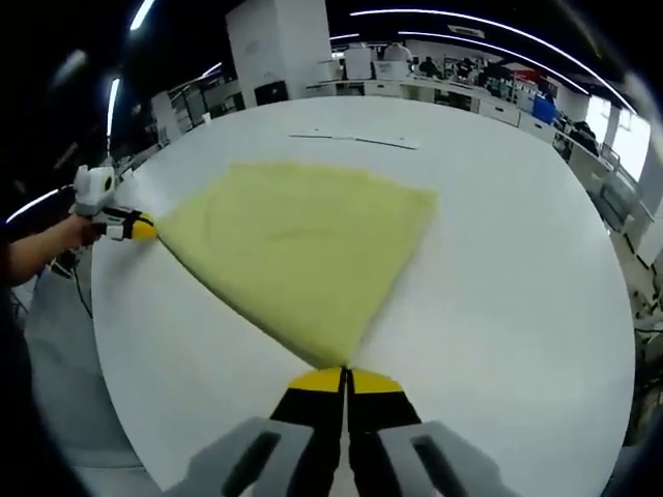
Q: Please report how much more distance separates the camera from point [246, 108] than from the garment seen at [300, 243]. Tell me briefly.
A: Point [246, 108] is 214.2 cm farther back.
Q: Could you work out the distance between the garment seen at [300, 243] and point [194, 173]? Tell me briefly.
A: About 44.5 cm apart.
Q: quick check: point [249, 235] or the strip seen at [357, 140] closer to cam? Tell me briefly.
A: The closer one is point [249, 235].
Q: How far is it from the strip seen at [357, 140] over to point [304, 317]? Tell me briefly.
A: It's about 35.7 cm.
